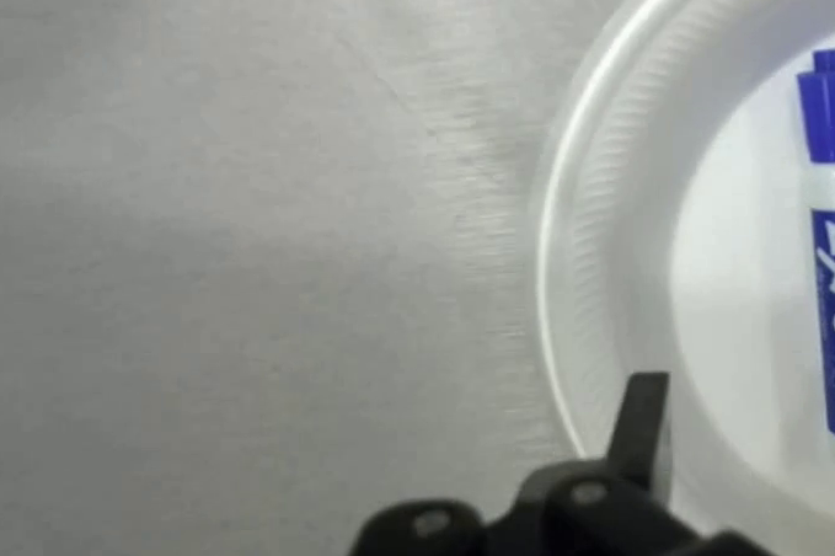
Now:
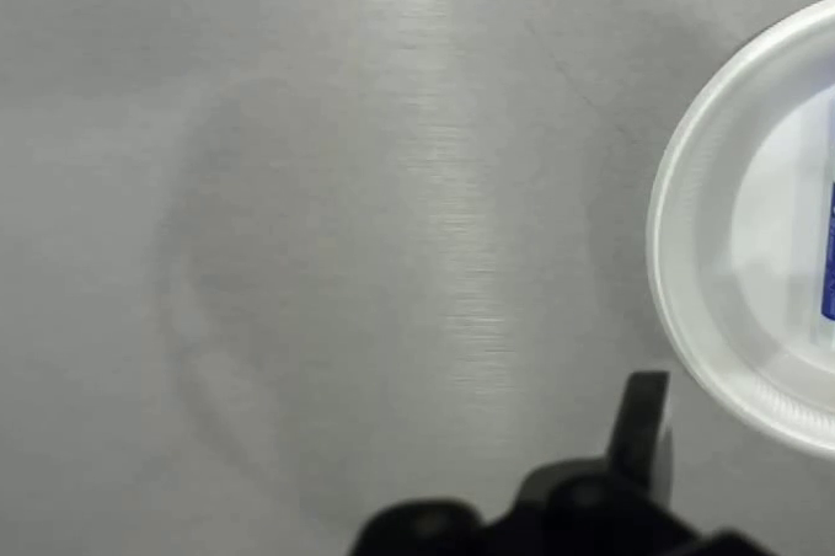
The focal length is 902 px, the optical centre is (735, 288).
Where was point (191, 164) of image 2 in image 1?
out of view
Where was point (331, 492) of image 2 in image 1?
out of view
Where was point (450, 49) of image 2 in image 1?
[238, 80]
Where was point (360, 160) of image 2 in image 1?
[140, 259]
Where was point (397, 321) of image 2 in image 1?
[219, 496]
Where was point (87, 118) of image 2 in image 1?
out of view
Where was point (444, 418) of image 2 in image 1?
out of view
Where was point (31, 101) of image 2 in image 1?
out of view
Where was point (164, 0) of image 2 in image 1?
out of view
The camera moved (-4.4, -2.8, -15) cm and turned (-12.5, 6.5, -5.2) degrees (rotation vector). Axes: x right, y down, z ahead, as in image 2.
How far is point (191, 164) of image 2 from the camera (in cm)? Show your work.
Same point in image 1: out of view, so can't triangulate
Depth ≈ 39.7 cm
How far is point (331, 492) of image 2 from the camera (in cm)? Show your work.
Same point in image 1: out of view, so can't triangulate
Depth ≈ 48.6 cm
